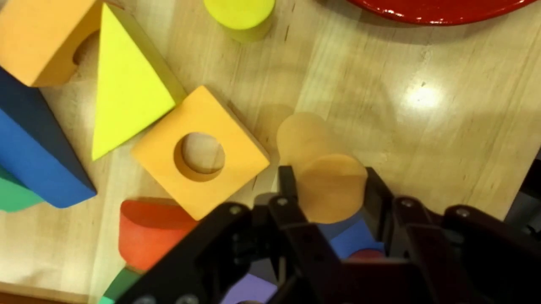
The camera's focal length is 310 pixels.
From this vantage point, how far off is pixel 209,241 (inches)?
3.9 in
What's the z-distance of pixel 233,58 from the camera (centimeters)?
23.4 cm
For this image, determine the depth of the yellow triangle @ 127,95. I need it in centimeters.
20.2 cm
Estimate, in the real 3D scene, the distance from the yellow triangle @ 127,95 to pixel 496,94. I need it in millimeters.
273 mm
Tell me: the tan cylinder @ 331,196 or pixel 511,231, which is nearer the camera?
pixel 511,231
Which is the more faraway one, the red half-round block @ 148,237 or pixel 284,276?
the red half-round block @ 148,237
